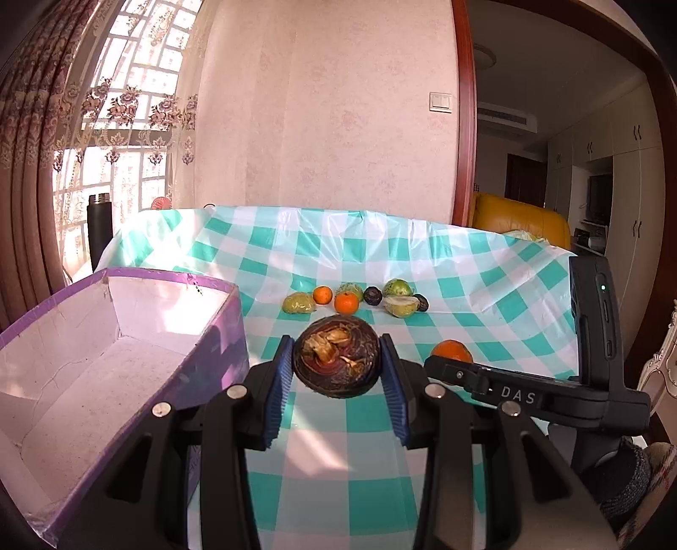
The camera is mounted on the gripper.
**Question:** Using the dark brown wrinkled fruit at x=337, y=359 as the anchor, say whether the purple box at x=123, y=340 is right or left of it in the image.
**Answer:** left

**Question:** From the camera's point of view, does the dark brown wrinkled fruit at x=337, y=359 need to move closer or farther to get to the purple box at x=123, y=340?
**Answer:** farther

**Question:** Is the width of the dark brown wrinkled fruit at x=337, y=359 too great for fingers that open to 7.4 cm? True or false?
**Answer:** false

